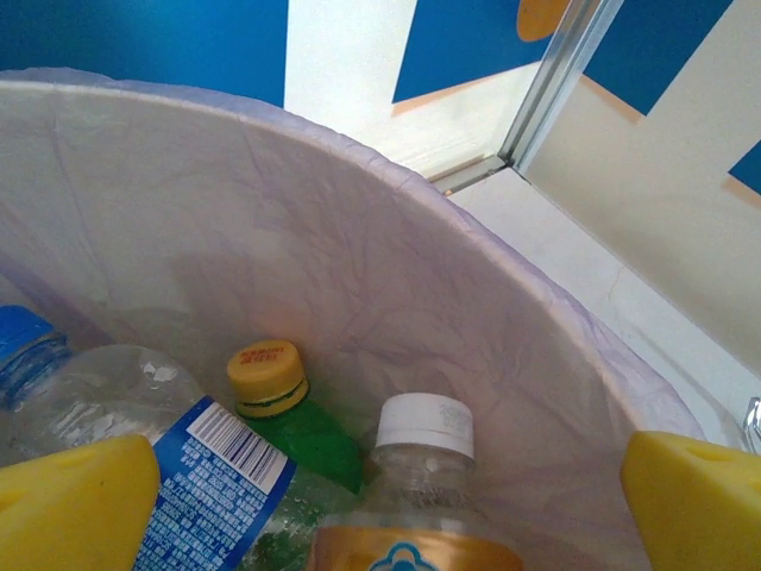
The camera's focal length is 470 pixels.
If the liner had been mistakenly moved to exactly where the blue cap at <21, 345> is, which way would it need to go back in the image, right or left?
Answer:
right
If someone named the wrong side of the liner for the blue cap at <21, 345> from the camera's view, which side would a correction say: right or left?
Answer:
left
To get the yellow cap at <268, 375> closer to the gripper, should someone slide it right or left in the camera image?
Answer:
right
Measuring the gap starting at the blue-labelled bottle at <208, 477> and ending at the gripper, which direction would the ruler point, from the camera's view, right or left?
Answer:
right
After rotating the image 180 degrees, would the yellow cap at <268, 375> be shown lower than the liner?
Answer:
no
